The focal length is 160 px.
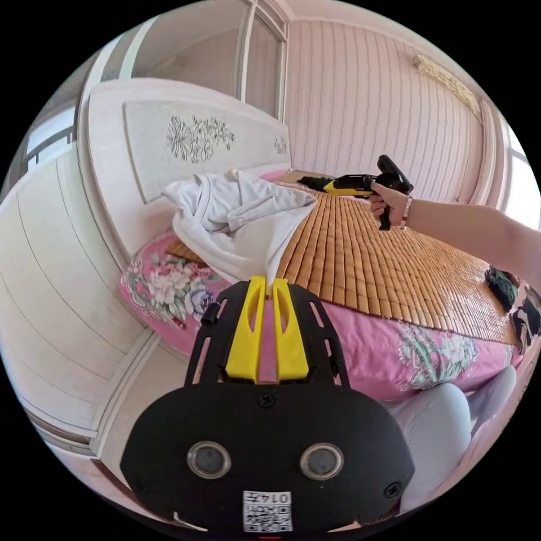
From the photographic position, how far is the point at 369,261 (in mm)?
395

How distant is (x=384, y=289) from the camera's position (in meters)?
0.315

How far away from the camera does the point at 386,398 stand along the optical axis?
9.29 inches

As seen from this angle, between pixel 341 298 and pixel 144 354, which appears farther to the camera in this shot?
pixel 144 354

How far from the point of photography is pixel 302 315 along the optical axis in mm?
87

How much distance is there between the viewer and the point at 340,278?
0.337m

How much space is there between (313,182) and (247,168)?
488 mm

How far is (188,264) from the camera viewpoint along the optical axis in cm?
35.7

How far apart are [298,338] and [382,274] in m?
0.393

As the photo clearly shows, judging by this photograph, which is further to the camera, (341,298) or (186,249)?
(186,249)

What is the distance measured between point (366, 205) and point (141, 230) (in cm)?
118.3

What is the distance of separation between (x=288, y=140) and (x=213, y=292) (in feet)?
7.258

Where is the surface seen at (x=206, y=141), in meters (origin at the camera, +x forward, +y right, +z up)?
(0.507, -0.296, 0.592)

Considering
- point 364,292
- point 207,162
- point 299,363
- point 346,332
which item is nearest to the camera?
point 299,363

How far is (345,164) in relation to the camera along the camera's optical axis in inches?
63.55

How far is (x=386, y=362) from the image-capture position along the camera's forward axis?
0.212m

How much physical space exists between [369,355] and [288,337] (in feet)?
0.782

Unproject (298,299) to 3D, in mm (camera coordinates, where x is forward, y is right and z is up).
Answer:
(98, 15, -15)

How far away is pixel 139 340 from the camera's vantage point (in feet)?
2.034

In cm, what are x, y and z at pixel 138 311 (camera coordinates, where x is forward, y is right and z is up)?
(37.4, -41.4, -10.8)

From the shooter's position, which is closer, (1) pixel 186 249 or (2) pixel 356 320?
(2) pixel 356 320

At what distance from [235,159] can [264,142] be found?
1.654ft

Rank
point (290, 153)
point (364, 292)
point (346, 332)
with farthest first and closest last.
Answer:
1. point (290, 153)
2. point (364, 292)
3. point (346, 332)
